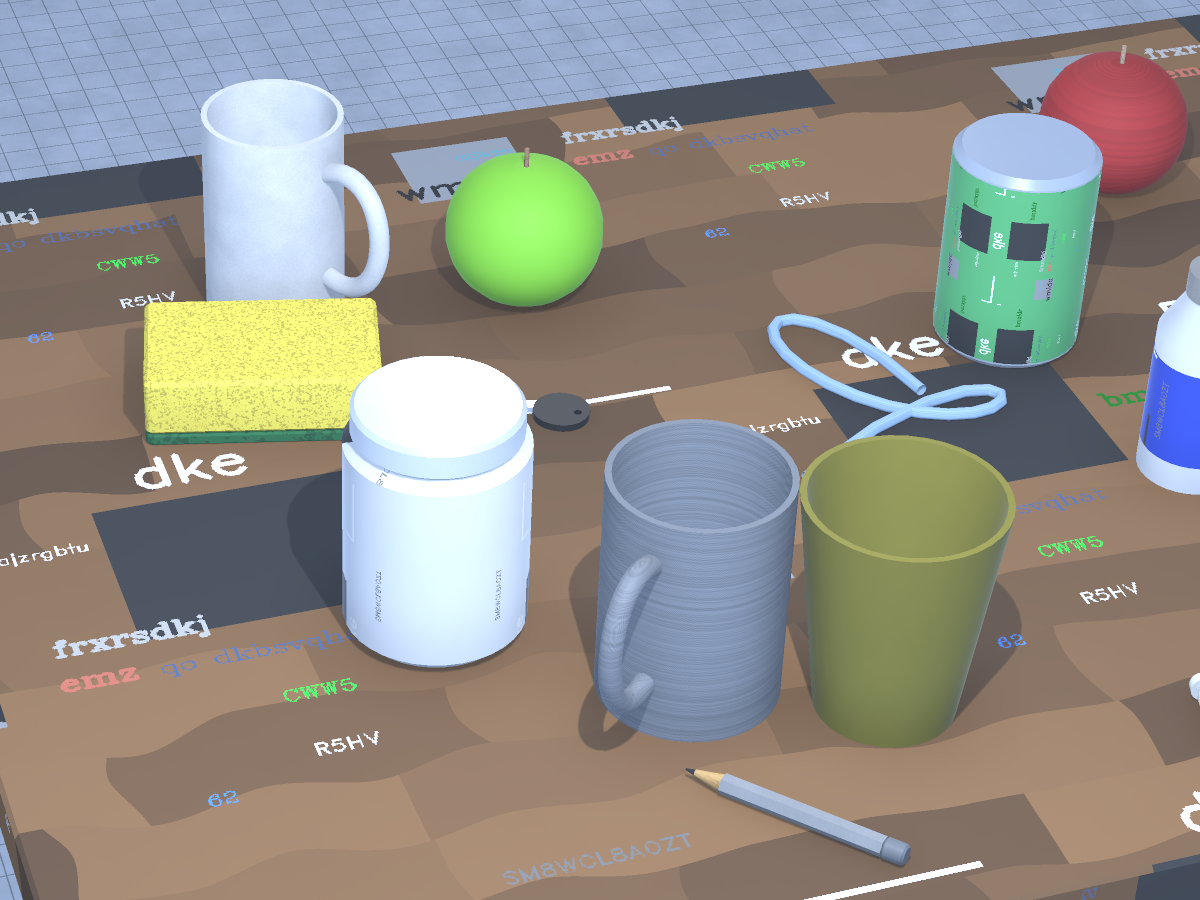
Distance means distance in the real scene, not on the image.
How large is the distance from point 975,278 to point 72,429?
0.450m

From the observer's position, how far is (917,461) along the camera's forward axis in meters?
1.432

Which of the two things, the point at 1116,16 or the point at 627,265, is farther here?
the point at 1116,16

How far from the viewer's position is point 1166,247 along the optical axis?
1.779 meters

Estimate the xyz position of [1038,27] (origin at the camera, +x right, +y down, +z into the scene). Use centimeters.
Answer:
(51.1, -49.2, 387.1)

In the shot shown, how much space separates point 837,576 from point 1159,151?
49.9 centimetres

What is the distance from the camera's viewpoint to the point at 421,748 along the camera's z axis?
141.9cm

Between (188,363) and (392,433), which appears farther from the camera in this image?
(188,363)

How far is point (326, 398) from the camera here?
158.6 cm

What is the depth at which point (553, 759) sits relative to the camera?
4.647 ft

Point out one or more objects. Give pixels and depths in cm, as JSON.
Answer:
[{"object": "cup", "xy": [896, 607], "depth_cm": 137.5}, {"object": "sponge", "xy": [255, 368], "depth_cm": 158.6}]

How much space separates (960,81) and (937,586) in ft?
2.028

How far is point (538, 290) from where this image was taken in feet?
5.490

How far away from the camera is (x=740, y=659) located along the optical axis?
1.409m

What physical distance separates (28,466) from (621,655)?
35.4 centimetres

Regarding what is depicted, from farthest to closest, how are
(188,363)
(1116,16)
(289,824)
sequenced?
(1116,16), (188,363), (289,824)

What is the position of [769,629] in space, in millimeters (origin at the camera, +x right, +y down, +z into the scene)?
(72, 76, 1412)

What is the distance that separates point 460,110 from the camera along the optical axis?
3656mm
